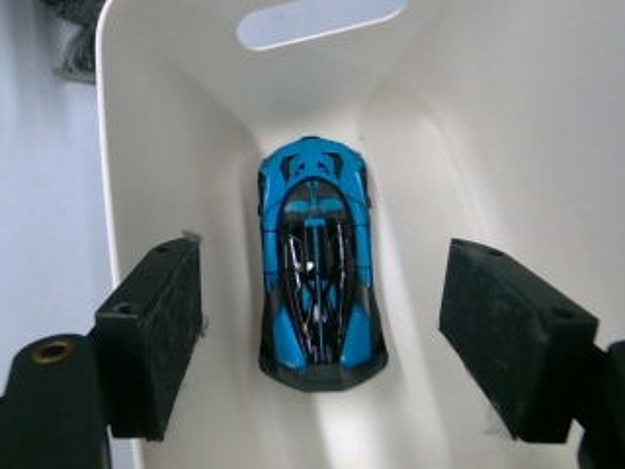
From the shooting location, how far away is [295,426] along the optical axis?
0.251m

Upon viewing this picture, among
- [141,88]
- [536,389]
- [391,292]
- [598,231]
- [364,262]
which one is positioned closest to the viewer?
[536,389]

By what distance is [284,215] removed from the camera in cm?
24.8

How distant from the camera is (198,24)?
182 millimetres

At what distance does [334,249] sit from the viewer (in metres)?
0.239

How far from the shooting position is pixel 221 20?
185 mm

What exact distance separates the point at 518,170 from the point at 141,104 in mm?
201

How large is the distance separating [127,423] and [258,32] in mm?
309

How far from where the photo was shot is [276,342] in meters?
0.232

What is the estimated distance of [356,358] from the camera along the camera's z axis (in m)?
0.225

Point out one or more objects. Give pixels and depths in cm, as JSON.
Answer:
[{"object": "blue toy car", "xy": [317, 264], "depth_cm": 23.6}, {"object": "white bin", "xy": [551, 147], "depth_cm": 21.8}]

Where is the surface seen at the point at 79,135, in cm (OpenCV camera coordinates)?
(-17.2, -7.3, 30.0)

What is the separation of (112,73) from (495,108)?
0.660ft

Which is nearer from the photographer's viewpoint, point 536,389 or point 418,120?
point 536,389

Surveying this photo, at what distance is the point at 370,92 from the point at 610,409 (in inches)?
9.89

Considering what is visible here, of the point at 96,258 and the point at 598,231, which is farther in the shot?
the point at 96,258

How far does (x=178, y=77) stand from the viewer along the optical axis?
7.89 inches

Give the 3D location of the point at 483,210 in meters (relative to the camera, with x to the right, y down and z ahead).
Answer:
(0.107, -0.015, 0.276)
